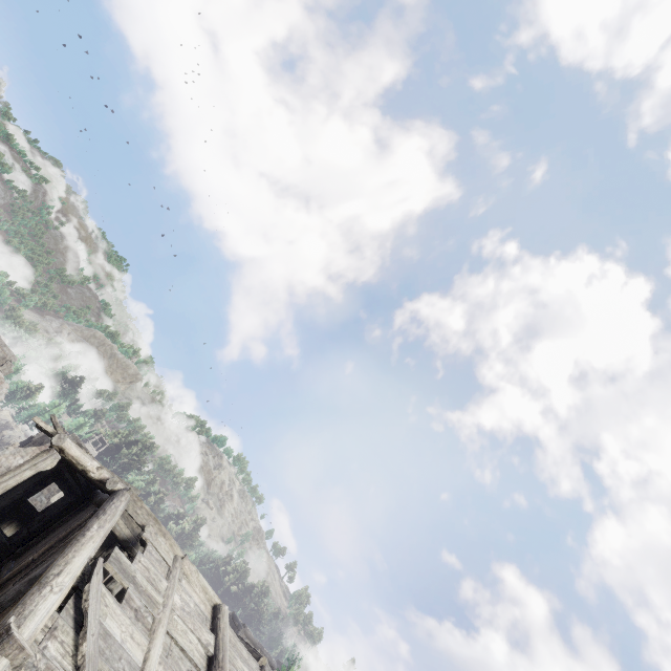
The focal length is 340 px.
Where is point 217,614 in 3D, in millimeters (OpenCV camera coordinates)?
(-3452, 8178, 9820)

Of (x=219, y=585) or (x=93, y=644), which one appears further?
(x=219, y=585)

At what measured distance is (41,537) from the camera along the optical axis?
1008 centimetres

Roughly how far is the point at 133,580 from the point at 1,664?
3788 mm

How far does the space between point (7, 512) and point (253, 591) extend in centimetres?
7752

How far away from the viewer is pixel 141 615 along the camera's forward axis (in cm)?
739

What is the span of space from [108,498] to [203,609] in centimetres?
422

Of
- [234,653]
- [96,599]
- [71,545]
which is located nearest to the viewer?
[96,599]

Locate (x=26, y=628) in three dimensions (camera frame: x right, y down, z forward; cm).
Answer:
(-454, 431, 494)

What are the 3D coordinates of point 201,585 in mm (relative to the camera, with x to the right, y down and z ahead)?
(-4040, 7558, 10141)

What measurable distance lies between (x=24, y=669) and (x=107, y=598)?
223 cm

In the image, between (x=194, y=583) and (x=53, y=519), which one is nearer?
(x=194, y=583)

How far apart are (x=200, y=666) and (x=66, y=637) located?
4.00 metres

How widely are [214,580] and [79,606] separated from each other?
285 ft

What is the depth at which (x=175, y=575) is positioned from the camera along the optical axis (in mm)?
9242

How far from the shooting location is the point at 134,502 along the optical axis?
975cm

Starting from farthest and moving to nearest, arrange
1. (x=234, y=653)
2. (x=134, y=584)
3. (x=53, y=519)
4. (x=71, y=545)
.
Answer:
(x=53, y=519) > (x=234, y=653) > (x=134, y=584) > (x=71, y=545)

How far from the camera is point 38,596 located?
18.1 ft

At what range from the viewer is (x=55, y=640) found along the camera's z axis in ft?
17.6

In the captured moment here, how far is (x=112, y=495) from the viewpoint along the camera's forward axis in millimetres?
9422

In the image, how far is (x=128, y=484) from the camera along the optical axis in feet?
35.7

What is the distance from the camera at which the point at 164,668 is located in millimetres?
7008

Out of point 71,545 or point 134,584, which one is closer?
point 71,545
